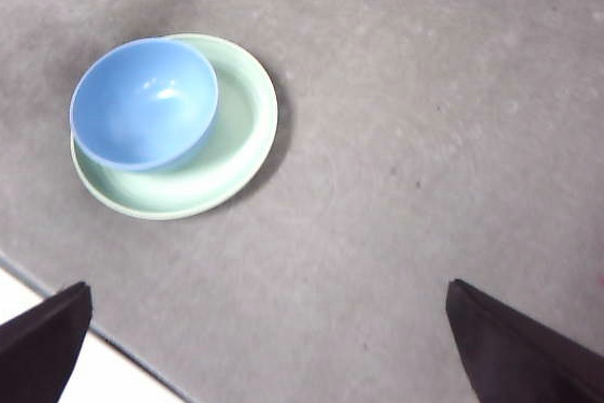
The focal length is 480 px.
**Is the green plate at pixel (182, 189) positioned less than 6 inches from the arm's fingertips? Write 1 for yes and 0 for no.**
0

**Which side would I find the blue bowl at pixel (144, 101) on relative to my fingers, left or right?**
left

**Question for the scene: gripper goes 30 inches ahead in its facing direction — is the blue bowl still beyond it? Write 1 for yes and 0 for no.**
0

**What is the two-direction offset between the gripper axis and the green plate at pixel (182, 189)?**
3.2 inches left; 3.9 inches down

